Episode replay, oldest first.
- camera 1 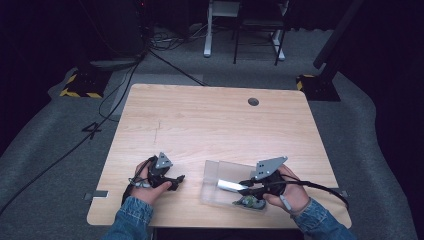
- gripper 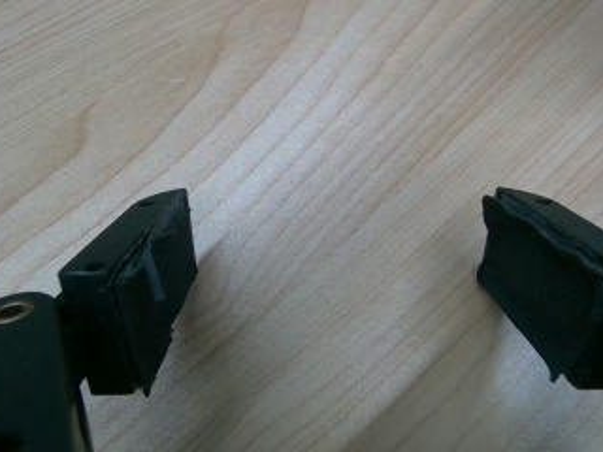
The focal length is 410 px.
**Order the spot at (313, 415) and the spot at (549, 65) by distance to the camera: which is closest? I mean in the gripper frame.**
spot at (313, 415)

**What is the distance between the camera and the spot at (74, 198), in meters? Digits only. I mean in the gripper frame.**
0.113

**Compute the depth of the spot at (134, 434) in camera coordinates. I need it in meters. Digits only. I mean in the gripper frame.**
0.088

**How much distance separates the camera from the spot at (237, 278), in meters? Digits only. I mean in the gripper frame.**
0.102

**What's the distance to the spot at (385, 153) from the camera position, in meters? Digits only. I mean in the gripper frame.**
0.117

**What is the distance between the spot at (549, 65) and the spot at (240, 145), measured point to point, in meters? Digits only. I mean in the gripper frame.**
0.103

